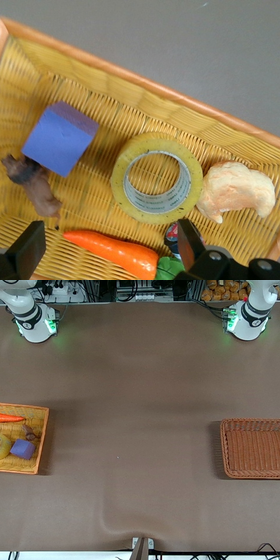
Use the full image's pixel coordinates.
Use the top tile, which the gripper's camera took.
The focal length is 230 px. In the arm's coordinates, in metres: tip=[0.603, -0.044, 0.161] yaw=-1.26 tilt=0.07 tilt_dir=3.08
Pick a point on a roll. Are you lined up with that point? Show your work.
Roll: at (156, 178)
Spot straight below the gripper: (118, 174)
Gap right in the picture ≈ 0.051 m
Gap up in the picture ≈ -0.024 m
Picture right, in the arm's axes = (cos(yaw), sin(yaw)) = (cos(-1.26), sin(-1.26)) = (0.306, -0.952)
Picture up, in the arm's axes = (-sin(yaw), cos(yaw)) = (0.952, 0.306)
Move = gap right * picture right + gap up * picture up = 0.051 * (0.306, -0.952) + (-0.024) * (0.952, 0.306) = (-0.007, -0.056) m
Goal = tip + move = (0.603, -0.044) + (-0.007, -0.056) = (0.596, -0.100) m
Length of the move = sqrt((-0.007)^2 + (-0.056)^2) = 0.056 m
Lined up (within 0.02 m)? 0.056 >= 0.02, so no
